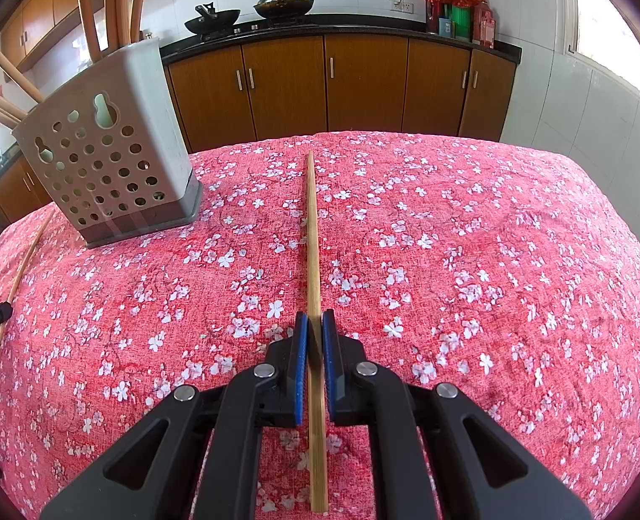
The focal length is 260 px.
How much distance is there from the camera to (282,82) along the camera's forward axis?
1.006 m

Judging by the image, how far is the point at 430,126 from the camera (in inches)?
48.80

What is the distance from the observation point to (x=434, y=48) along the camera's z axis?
869 mm

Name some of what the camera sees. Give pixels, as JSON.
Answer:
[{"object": "window", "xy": [610, 19]}]

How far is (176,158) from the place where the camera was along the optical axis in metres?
0.159

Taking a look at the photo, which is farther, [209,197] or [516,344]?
[209,197]

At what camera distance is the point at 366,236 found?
0.166 metres

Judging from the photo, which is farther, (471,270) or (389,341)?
(471,270)

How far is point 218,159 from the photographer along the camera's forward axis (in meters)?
0.241

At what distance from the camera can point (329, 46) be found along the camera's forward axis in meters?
0.881

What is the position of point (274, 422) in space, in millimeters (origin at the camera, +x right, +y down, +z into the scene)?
(-13, 49, 66)

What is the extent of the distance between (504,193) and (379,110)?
120.4cm

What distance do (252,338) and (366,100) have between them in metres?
1.329

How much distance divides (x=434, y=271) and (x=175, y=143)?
0.198m

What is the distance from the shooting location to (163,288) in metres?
0.143

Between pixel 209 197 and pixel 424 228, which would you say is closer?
pixel 424 228

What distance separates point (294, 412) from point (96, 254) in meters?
0.221

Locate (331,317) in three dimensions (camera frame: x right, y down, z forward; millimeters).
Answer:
(5, 25, 112)
